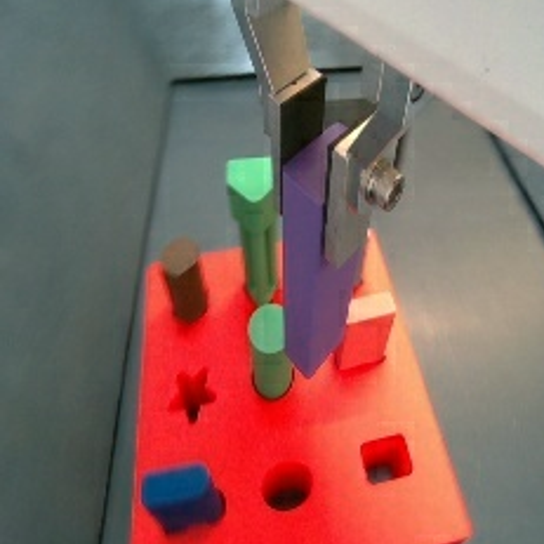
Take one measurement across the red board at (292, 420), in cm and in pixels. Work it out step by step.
True size ~ 23.0 cm
Edge pixels: (140, 420), (434, 420)
Apparent size = 434 - 140 = 294 px
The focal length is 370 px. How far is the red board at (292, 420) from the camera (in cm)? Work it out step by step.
Depth = focal length * true size / apparent size = 370 * 23.0 / 294 = 28.9 cm
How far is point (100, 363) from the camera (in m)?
0.341
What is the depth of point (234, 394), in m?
0.298
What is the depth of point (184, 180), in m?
0.503
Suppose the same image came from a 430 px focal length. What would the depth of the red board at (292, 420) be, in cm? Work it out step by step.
Depth = focal length * true size / apparent size = 430 * 23.0 / 294 = 33.6 cm
